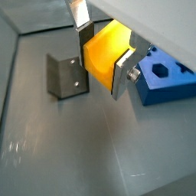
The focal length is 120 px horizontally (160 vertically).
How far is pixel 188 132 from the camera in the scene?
27.4 cm

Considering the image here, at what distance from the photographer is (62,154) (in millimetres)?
254

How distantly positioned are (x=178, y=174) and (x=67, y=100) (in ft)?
0.90

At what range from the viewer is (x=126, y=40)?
162 mm

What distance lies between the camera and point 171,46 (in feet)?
0.20

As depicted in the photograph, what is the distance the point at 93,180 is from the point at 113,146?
0.07 meters

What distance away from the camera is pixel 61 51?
0.42 meters

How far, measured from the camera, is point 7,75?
13.91 inches

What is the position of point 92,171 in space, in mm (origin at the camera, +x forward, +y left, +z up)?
(237, 7, -111)

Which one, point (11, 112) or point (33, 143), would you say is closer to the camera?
point (33, 143)

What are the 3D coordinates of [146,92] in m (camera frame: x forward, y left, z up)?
(0.286, -0.122, 0.009)

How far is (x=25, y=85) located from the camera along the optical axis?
35.0cm

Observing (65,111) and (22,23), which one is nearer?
(65,111)

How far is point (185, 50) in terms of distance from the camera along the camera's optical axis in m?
0.06

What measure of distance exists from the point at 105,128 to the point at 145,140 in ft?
0.30

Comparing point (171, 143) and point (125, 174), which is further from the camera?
point (171, 143)

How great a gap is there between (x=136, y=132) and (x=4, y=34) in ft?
1.65
